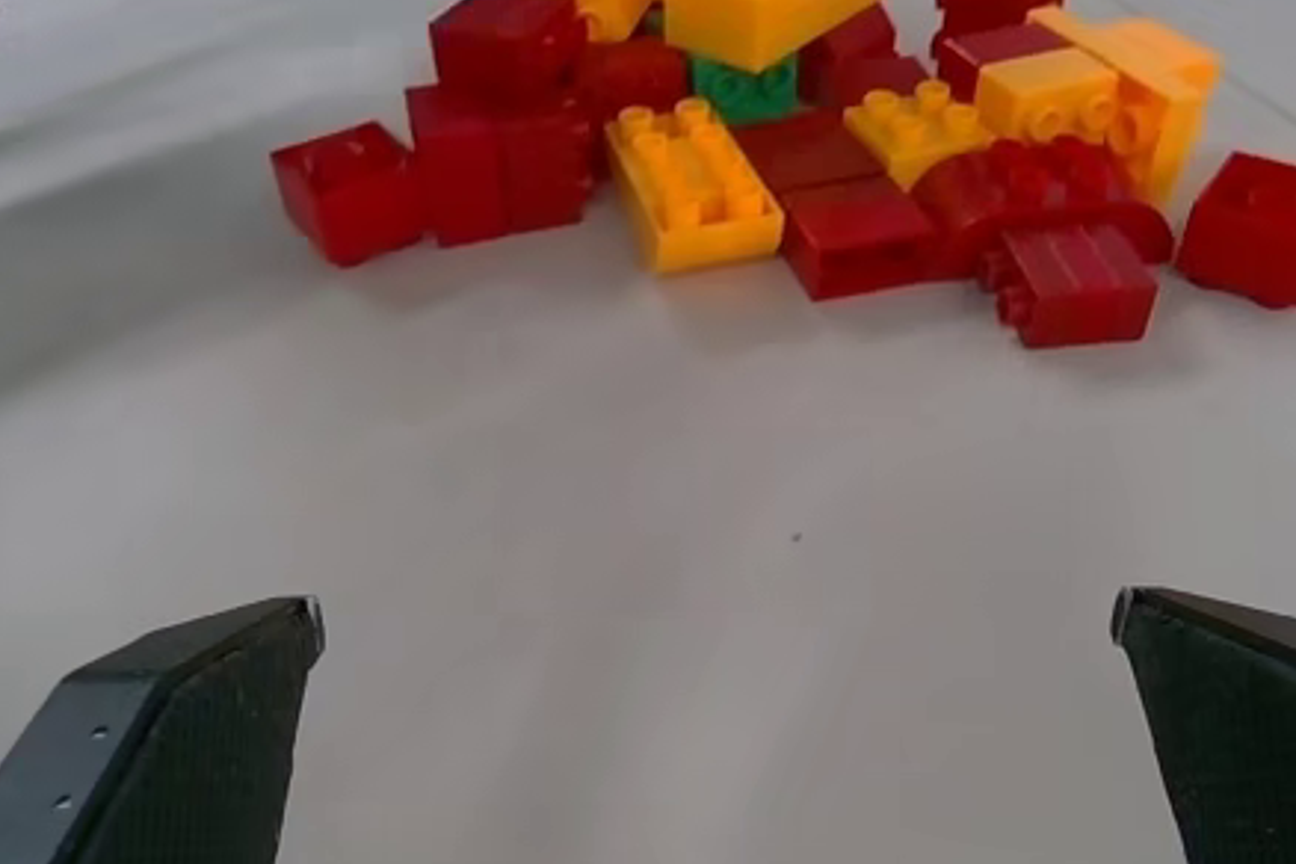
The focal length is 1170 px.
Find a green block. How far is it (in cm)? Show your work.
Location: (741, 96)
Endpoints: (696, 92), (797, 89)
Size in pixels = √((797 - 696)² + (92 - 89)²) = 101 px
True size ≈ 2.8 cm
Distance from the camera = focal length × true size / size in pixels = 1170 × 2.8 / 101 = 32.4 cm
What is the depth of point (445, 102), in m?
0.301
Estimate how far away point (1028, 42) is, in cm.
30.8
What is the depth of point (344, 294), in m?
0.290
